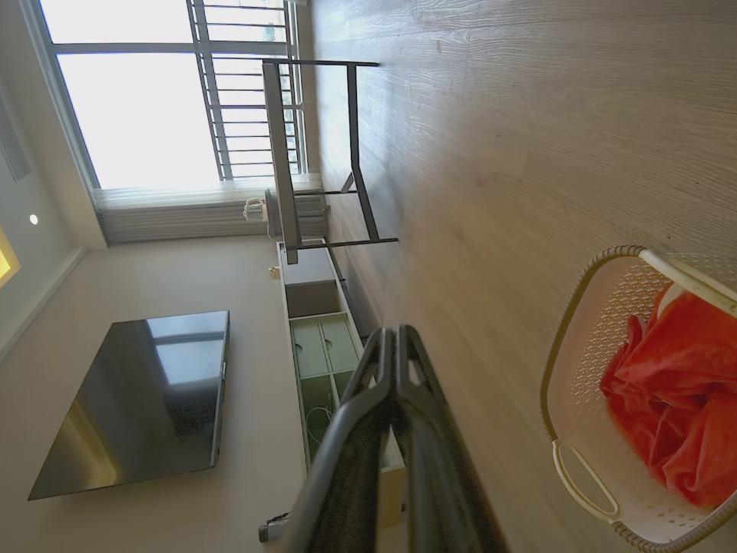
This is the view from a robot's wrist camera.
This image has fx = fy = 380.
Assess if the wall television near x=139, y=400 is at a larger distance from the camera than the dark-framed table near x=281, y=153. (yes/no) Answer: Yes.
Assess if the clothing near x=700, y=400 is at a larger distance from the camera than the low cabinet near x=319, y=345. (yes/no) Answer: No.
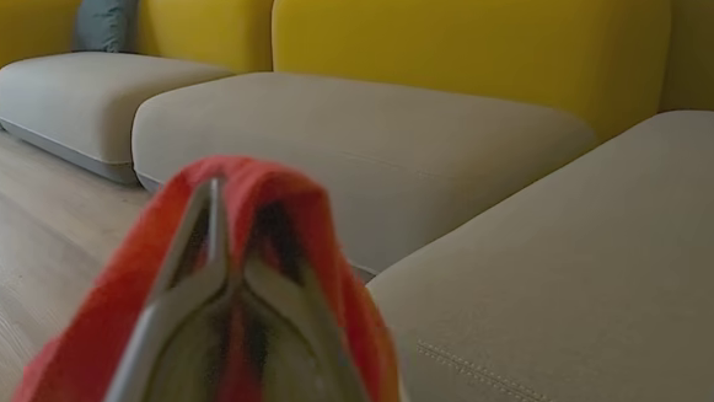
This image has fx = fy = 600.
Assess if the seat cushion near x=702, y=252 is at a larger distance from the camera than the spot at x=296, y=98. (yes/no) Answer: No.
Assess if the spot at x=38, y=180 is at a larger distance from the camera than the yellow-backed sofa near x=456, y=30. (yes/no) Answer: Yes.
